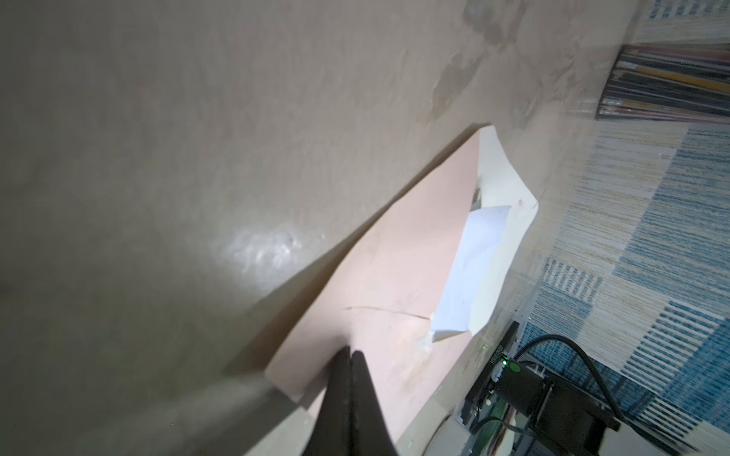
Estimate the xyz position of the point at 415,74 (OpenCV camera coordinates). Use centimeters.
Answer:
(1.9, -3.9, 7.4)

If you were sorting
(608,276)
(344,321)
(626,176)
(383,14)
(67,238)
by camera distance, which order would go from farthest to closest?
(608,276) → (626,176) → (344,321) → (383,14) → (67,238)

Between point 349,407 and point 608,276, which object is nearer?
point 349,407

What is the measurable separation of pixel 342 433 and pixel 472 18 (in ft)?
0.389

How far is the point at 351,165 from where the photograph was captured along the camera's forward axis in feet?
0.223

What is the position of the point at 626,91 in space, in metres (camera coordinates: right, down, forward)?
(0.332, -0.145, 0.307)

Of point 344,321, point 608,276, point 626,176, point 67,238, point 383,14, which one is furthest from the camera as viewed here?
point 608,276

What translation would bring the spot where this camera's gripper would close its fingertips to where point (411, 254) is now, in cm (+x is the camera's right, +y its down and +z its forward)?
(2.4, -3.8, 0.5)

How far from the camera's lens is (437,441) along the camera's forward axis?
27.9 cm

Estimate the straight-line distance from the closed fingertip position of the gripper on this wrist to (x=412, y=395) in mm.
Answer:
98

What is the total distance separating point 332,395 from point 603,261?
27.81 inches

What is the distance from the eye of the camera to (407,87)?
73 mm

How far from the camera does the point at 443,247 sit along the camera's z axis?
0.376 ft

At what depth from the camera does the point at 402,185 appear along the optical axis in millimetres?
86

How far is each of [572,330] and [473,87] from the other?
77.2 centimetres

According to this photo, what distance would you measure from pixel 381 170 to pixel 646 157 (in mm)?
638

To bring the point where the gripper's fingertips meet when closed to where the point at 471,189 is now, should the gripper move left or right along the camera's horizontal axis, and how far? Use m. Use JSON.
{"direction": "right", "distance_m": 0.056}

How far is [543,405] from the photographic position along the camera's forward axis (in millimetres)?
352

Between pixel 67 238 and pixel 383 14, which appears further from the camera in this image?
pixel 383 14

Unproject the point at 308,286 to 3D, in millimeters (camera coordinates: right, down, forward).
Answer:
(-12, 17, 71)

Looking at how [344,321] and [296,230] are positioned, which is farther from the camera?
[344,321]

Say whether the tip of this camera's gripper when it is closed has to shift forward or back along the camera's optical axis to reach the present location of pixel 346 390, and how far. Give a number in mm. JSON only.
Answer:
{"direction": "back", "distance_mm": 22}

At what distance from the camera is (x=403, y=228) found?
9.2cm

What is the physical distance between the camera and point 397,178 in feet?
0.274

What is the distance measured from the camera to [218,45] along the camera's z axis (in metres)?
0.040

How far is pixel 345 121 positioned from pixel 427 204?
5.0 centimetres
